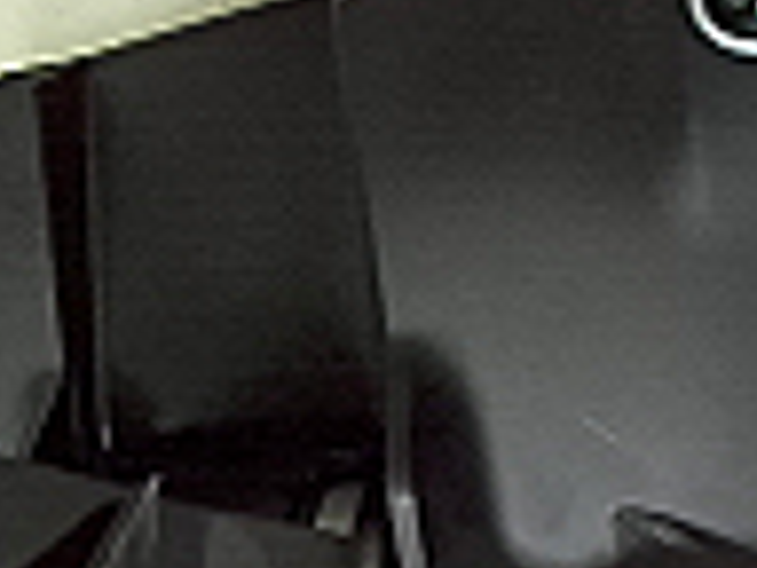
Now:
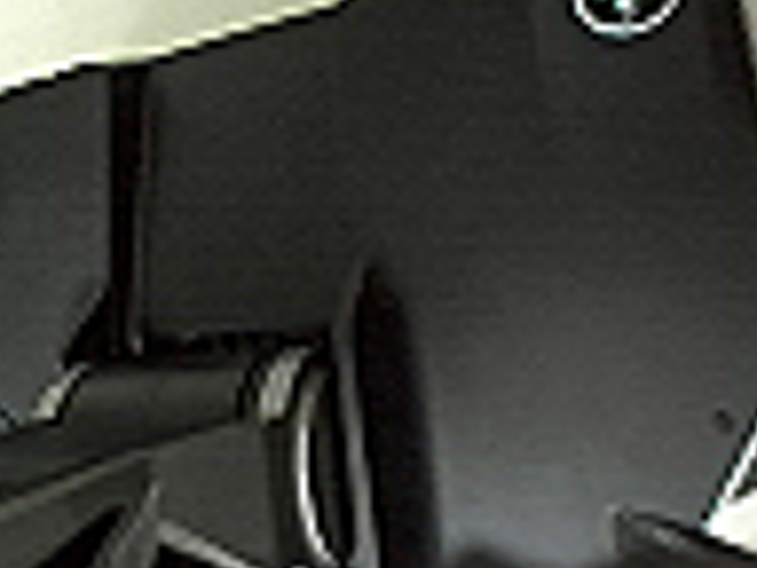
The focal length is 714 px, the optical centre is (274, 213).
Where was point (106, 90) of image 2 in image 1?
[27, 106]
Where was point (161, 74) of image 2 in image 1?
[97, 80]
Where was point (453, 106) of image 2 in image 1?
[522, 146]
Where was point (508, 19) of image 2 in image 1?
[596, 25]
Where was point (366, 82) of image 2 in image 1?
[398, 112]
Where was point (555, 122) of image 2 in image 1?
[666, 169]
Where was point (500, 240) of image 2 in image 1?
[595, 329]
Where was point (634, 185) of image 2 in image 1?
out of view
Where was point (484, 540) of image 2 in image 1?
out of view
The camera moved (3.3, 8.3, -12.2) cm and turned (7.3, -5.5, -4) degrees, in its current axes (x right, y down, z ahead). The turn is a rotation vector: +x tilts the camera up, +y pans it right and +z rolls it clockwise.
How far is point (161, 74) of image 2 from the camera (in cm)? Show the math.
In image 1: (97, 80)
Lens distortion: small
Without the rotation = (97, 80) rotated by (-7.3, 5.5, 4) degrees = (177, 165)
Shift in y = 165 - 74 = 91 px
Pixels from centre = 165 - 213 = -48 px
Depth = (focal length * move down - pixels from centre * move ahead) / shift = (714 * 8.3 - (-48) * (-12.2)) / 91 = (5926.2 - 585.6) / 91 = 5340.6 / 91 = 58.7 cm
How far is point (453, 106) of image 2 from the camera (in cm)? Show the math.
In image 1: (522, 146)
Lens distortion: small
Without the rotation = (522, 146) rotated by (-7.3, 5.5, 4) degrees = (602, 257)
Shift in y = 257 - 106 = 151 px
Pixels from centre = 257 - 213 = 44 px
Depth = (focal length * move down - pixels from centre * move ahead) / shift = (714 * 8.3 - 44 * (-12.2)) / 151 = (5926.2 - (-536.8)) / 151 = 6463 / 151 = 42.8 cm
